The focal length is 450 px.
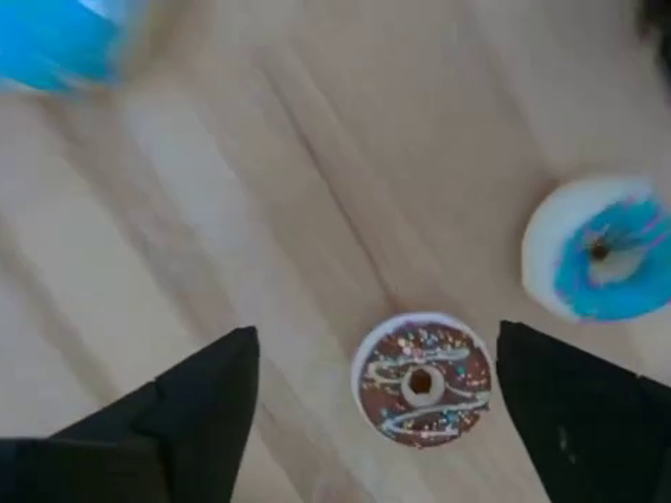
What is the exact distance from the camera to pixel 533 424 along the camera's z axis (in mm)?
89

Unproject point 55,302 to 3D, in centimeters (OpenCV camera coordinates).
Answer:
(-10.6, 1.9, 16.8)

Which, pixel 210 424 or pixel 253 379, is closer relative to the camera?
pixel 210 424

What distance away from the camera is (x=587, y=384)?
7.3 centimetres

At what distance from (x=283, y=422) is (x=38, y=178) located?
0.13m

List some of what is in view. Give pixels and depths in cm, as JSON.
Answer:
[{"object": "brown donut", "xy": [421, 380], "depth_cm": 16.0}]

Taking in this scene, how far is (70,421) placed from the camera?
0.585 ft

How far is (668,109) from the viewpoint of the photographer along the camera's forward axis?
0.15 m

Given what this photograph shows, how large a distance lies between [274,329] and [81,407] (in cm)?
8.5

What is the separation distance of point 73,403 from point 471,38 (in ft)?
0.66

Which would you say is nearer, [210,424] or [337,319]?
[210,424]

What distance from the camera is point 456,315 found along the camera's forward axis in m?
0.17

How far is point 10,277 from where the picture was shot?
0.17 meters

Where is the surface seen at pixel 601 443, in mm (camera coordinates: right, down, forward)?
(42, 30, 70)

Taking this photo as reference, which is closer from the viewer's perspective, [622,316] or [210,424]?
[210,424]

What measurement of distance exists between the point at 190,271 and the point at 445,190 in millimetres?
97

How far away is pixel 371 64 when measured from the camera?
15.2 centimetres

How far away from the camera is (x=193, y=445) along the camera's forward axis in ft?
0.22
